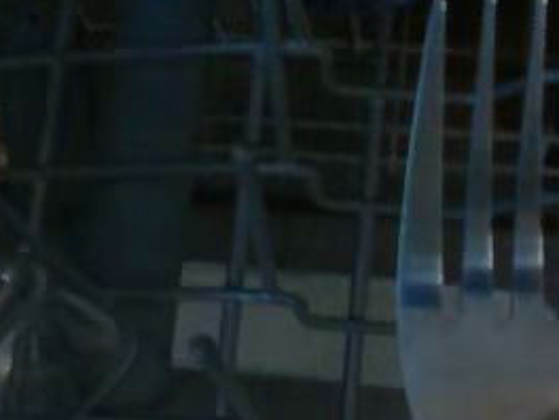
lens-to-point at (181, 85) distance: 32.8cm
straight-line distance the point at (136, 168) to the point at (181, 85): 2.5cm
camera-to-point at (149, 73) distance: 32.7cm
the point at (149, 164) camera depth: 32.2cm
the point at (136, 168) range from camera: 32.1cm
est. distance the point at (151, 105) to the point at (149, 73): 0.8cm
